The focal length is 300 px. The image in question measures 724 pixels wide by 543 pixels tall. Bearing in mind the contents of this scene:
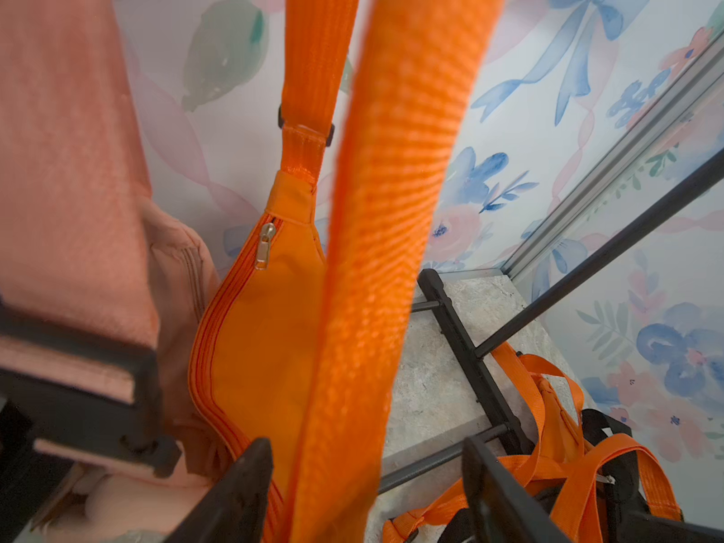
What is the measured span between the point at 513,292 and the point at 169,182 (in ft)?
1.919

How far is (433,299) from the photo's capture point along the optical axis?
0.488 metres

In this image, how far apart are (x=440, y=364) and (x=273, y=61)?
1.264 feet

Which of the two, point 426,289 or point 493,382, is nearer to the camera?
point 493,382

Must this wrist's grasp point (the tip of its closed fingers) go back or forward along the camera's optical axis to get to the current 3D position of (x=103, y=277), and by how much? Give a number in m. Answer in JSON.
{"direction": "back", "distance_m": 0.028}

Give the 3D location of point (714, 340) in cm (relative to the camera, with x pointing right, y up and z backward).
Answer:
(49.7, -9.1, -41.4)

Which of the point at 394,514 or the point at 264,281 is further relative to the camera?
the point at 394,514

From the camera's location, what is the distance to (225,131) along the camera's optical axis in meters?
0.268

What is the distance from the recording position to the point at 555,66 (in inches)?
13.20

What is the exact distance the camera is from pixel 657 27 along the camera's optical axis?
34.3cm

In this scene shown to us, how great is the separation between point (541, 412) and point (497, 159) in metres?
0.305

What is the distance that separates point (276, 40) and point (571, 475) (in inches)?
19.21

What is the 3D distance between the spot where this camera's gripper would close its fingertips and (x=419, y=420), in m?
0.312

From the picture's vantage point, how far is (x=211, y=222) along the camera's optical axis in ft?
1.080

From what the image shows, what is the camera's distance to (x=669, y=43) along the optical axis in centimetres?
36.5

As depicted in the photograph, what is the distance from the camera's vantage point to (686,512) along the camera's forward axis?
1.469 ft

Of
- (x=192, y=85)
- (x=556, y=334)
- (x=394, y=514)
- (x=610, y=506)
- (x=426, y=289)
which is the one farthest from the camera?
(x=556, y=334)

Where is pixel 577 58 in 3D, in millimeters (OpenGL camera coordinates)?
(241, 223, -337)

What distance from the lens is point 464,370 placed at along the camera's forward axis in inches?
17.19

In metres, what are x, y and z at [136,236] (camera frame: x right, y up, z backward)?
(-0.047, 0.007, -0.065)

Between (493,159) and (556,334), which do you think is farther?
(556,334)

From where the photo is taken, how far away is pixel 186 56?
223 mm

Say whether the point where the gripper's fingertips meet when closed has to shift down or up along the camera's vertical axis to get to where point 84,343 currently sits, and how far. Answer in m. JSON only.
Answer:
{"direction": "up", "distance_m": 0.036}

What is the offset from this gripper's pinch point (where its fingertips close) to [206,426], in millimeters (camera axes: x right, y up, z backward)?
(-118, -56, -133)

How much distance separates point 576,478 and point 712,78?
50.4 cm

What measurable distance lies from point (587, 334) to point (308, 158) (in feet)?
1.994

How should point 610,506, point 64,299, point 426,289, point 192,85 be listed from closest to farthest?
point 64,299
point 192,85
point 610,506
point 426,289
